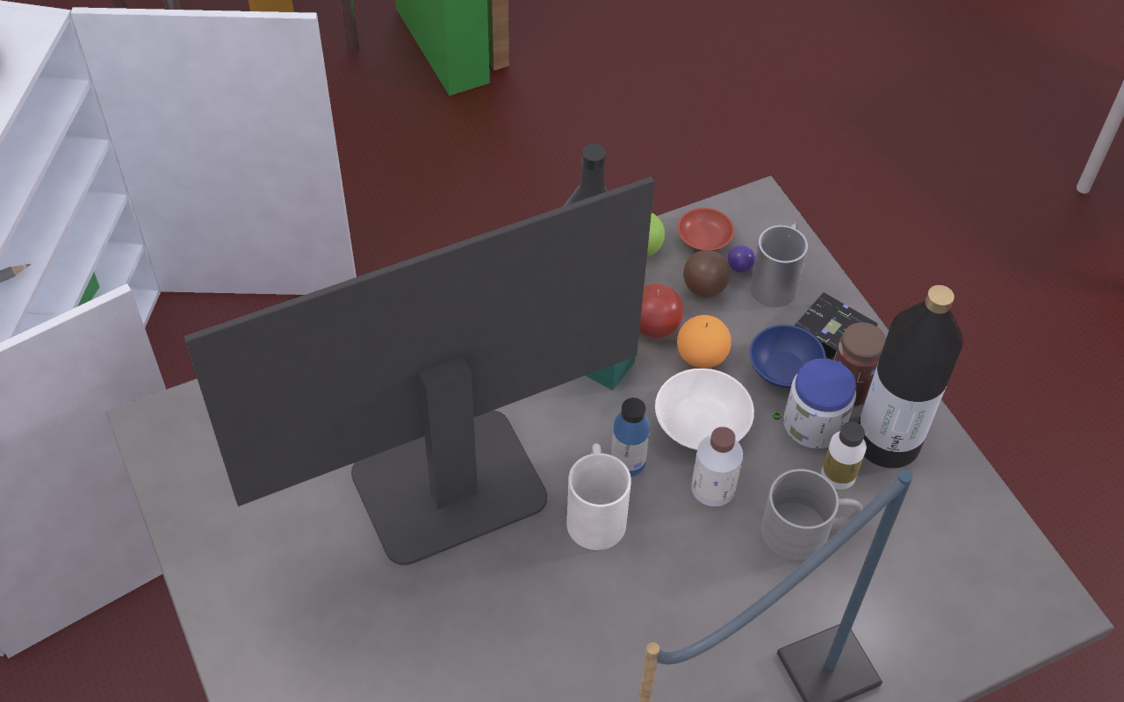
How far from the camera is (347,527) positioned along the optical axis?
72.97 inches

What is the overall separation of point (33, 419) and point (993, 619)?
1.309 m

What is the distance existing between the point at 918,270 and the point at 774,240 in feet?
3.172

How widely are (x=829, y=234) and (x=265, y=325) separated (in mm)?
1738

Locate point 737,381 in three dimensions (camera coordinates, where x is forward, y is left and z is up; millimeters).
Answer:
(1958, -235, -41)

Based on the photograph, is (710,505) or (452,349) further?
(710,505)

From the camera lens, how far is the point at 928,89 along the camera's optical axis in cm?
324.1

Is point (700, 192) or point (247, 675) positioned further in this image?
point (700, 192)

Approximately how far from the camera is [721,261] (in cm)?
204.5

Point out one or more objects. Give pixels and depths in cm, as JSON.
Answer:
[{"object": "ball", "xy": [706, 273], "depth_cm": 203.5}, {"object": "jar", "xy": [819, 402], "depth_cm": 185.9}]

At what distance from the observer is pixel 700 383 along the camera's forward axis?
1.975m

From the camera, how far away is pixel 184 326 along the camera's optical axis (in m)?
2.813

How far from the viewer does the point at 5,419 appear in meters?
1.999

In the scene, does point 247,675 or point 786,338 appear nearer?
point 247,675

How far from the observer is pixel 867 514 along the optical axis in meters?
1.419

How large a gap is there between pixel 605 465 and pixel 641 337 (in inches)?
11.18

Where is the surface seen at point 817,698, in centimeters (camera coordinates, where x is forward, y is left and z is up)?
(171.4, -30.0, -40.8)

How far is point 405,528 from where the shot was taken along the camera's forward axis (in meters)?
1.843
